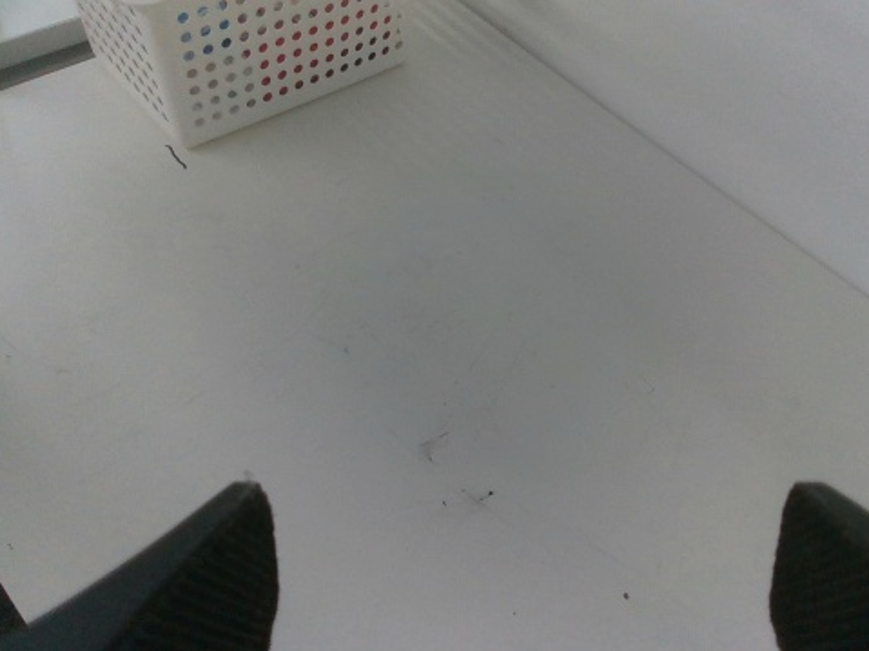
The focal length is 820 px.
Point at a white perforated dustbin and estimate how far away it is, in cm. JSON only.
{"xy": [218, 62], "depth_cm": 62.1}
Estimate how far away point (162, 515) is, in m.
0.486
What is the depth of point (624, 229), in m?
0.684
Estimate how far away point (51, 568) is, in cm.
46.0
